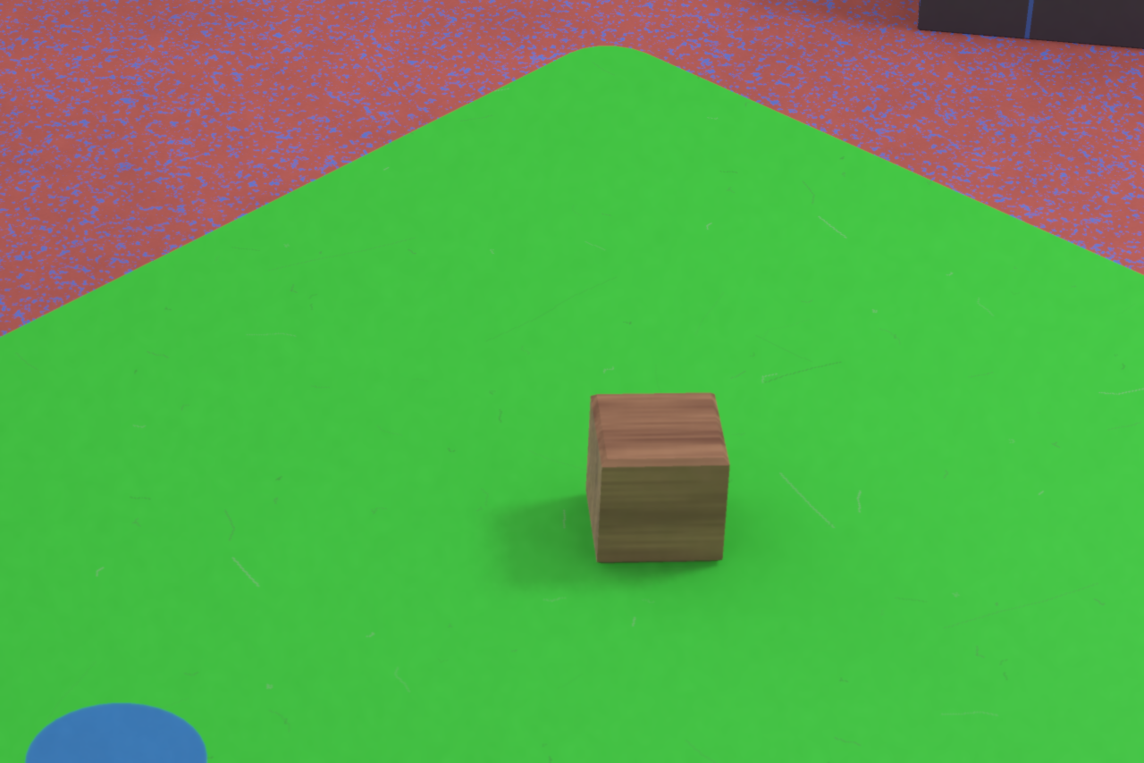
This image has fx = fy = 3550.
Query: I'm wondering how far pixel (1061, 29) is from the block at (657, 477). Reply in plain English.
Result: Close to 32.7 centimeters.
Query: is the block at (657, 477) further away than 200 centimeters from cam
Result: no
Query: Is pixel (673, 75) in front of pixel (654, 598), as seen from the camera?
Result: no
